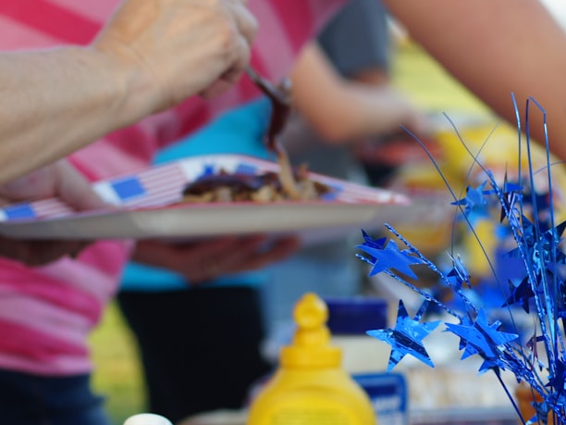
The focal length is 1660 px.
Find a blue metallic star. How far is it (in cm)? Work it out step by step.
Position in the image: (482, 340)
Opposite edges: (448, 323), (502, 350)
Size in pixels = √((502 - 448)² + (350 - 323)²) = 60 px
Actual size ≈ 4.2 cm
Distance from the camera = focal length × actual size / size in pixels = 1660 × 4.2 / 60 = 116.2 cm
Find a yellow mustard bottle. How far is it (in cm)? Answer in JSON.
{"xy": [310, 405], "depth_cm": 158.0}
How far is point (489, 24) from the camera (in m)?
1.736
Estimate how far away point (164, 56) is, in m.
1.515
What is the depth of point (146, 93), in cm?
149.4
